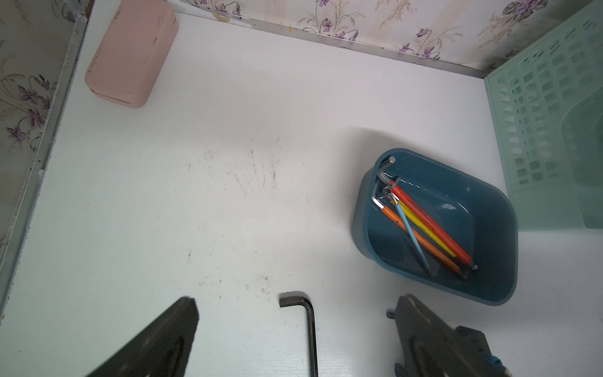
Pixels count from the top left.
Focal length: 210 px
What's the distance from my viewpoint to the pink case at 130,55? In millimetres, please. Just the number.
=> 300
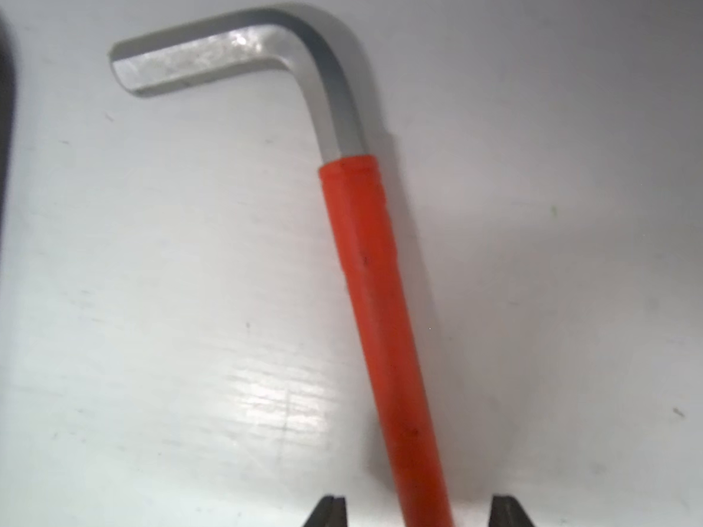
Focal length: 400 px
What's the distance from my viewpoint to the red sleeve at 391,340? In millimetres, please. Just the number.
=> 91
